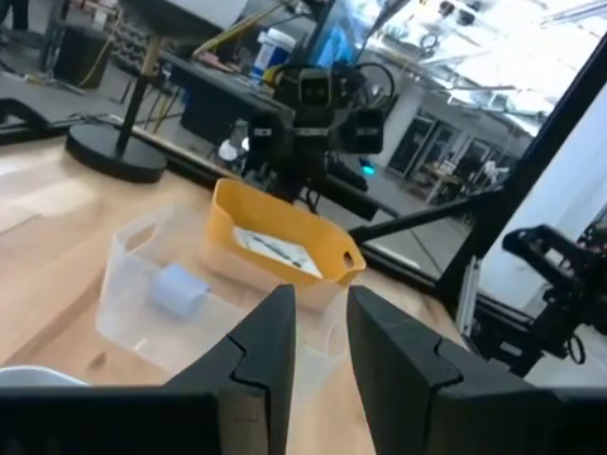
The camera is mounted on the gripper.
Pixel x=38, y=348 sits 23.6 cm from the camera.
As for pixel x=510, y=58 and pixel x=1, y=157, the farther away is pixel x=510, y=58.
Measured in 3D, the distance from pixel x=38, y=348 to pixel x=151, y=188 is 26.8 cm.
The estimated depth of pixel x=151, y=188 from the camera is 47.5 cm.
The depth of pixel x=404, y=264 is 63.8 cm.
Between pixel x=574, y=28 and pixel x=32, y=346, the nearer to the camera turns out to be pixel x=32, y=346.
